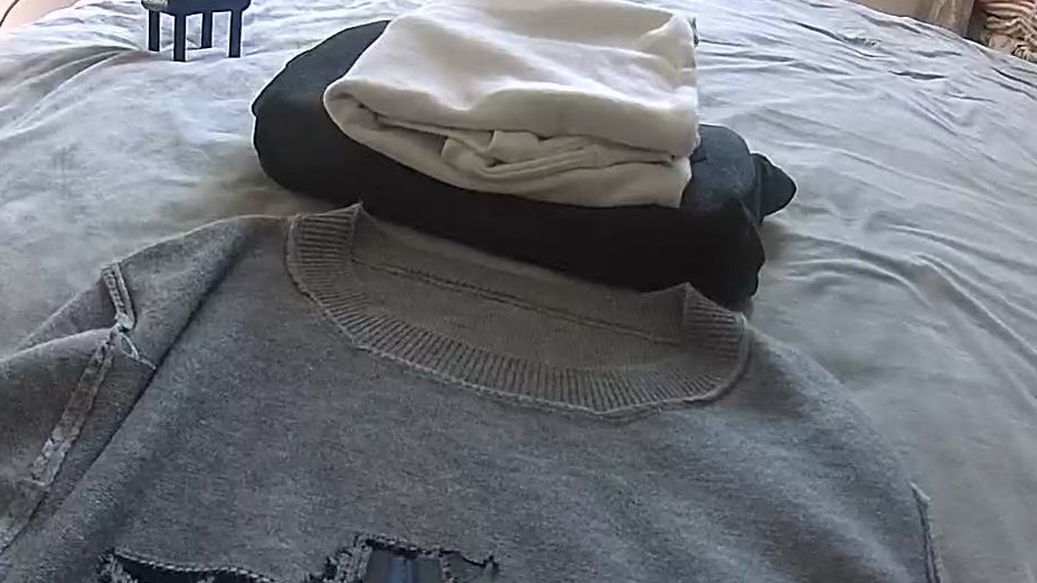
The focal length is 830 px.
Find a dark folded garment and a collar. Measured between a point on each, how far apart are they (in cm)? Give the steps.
Dark folded garment: at (510, 209), depth ≈ 38.8 cm
Collar: at (511, 346), depth ≈ 33.9 cm
Offset in the image plane ≈ 6.7 cm
Depth offset = 38.8 - 33.9 = 4.9 cm
Straight-line distance = sqrt(offset in the image plane^2 + depth offset^2) = sqrt(6.7^2 + 4.9^2) = 8.3 cm
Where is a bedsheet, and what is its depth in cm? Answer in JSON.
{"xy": [1015, 301], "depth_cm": 42.2}
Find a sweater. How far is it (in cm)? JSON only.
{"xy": [455, 458], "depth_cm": 28.4}
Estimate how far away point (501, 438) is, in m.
0.293
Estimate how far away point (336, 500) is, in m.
0.270
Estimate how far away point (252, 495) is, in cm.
26.9
